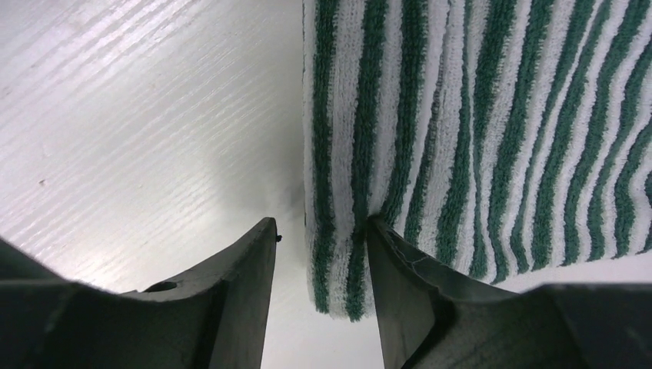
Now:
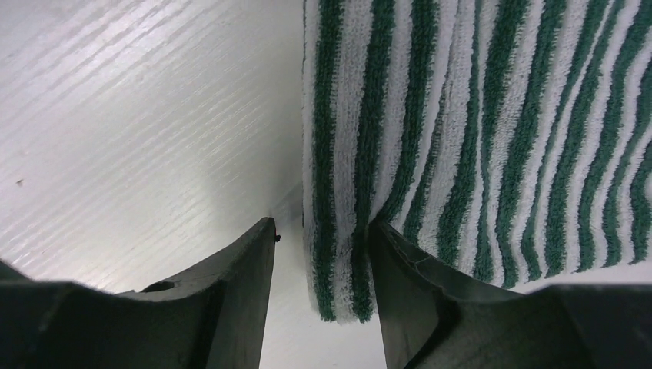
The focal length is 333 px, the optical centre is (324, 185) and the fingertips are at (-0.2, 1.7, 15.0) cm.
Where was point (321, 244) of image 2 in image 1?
[320, 243]
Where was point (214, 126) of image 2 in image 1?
[221, 129]
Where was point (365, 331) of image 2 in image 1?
[363, 325]
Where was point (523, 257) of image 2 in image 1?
[512, 252]
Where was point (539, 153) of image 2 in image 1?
[526, 155]
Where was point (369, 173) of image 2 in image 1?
[365, 177]
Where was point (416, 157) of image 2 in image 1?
[411, 159]
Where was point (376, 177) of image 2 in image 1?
[371, 180]
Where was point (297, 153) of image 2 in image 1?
[299, 156]
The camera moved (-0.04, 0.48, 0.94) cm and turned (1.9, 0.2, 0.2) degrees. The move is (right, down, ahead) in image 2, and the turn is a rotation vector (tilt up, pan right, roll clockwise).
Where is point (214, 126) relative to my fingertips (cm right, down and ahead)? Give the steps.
In image 1: (221, 129)
Lens distortion: small
Without the rotation = (221, 129) rotated by (-1.9, -0.2, -0.2) degrees = (220, 141)
Disparity in y = 141 - 126 = 15 px
Pixels from centre = 141 - 185 = -44 px
Depth = (focal length × move down - pixels from centre × move ahead) / disparity = (333 × 0.48 - (-44) × 0.94) / 15 = (159.84 - (-41.36)) / 15 = 201.2 / 15 = 13.4 cm
Right of the camera = (x - centre x) × depth / focal length = (214 - 324) × 13.4 / 333 = -4.4 cm
Down from the camera = (y - centre y) × depth / focal length = (126 - 185) × 13.4 / 333 = -2.4 cm
From the fingertips = (right, down, depth) - fingertips = (-4.4, -2.4, 13.4) - (-0.2, 1.7, 15.0) = (-4.2, -4.1, -1.6) cm
Between the fingers? no
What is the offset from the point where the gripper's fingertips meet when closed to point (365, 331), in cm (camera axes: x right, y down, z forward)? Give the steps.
In image 1: (363, 325)
Lens distortion: small
Without the rotation = (363, 325) rotated by (-1.9, -0.2, -0.2) degrees = (363, 338)
Disparity in y = 338 - 331 = 7 px, too small to triangulate
Estimated depth ≈ 19.2 cm
Right of the camera = (x - centre x) × depth / focal length = (365 - 324) × 19.2 / 333 = 2.4 cm
Down from the camera = (y - centre y) × depth / focal length = (331 - 185) × 19.2 / 333 = 8.4 cm
From the fingertips = (right, down, depth) - fingertips = (2.4, 8.4, 19.2) - (-0.2, 1.7, 15.0) = (2.6, 6.7, 4.2) cm
Between the fingers? no
